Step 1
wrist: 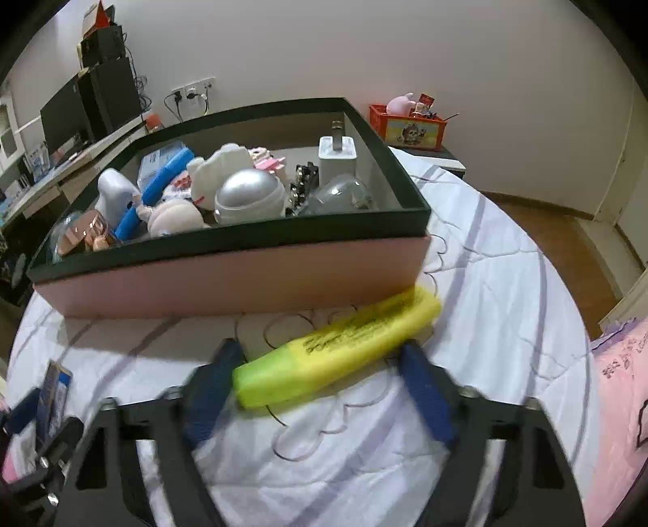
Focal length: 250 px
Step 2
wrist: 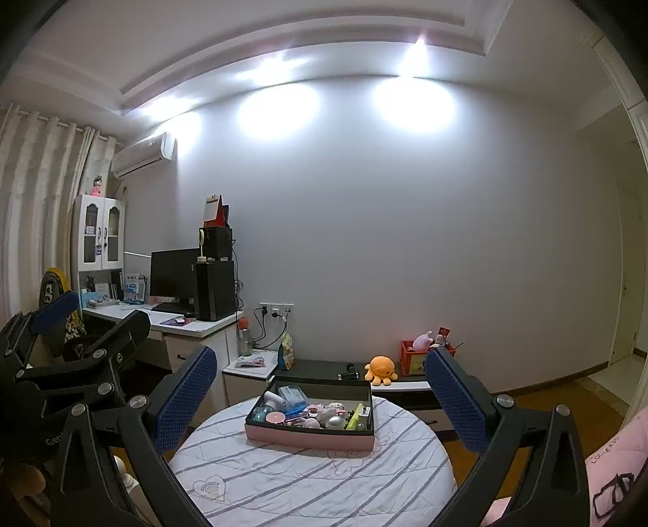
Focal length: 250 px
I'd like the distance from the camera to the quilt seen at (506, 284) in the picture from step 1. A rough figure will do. 5 inches
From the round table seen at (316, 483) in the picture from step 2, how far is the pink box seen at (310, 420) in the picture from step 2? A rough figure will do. 6 inches
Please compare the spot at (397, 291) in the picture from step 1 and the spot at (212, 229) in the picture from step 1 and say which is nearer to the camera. The spot at (212, 229) in the picture from step 1
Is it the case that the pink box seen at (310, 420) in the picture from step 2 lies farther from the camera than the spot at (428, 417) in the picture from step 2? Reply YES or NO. NO
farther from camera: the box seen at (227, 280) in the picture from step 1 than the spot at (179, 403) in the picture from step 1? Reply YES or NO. YES
